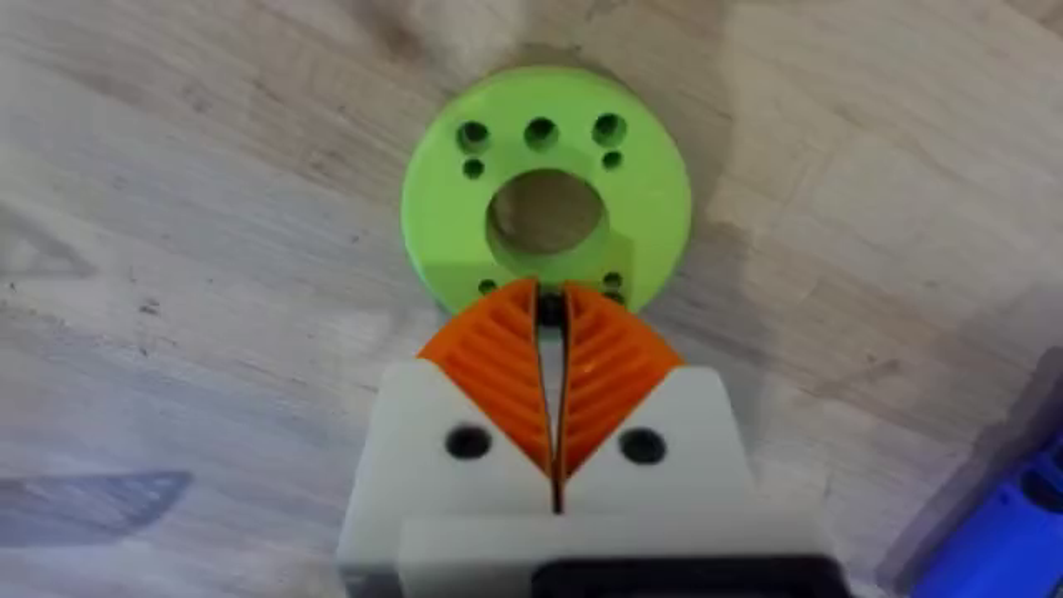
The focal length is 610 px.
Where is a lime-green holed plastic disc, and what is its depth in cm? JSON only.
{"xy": [543, 117], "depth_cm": 17.7}
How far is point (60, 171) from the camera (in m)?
0.199
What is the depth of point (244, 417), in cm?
25.0
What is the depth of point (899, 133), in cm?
20.1
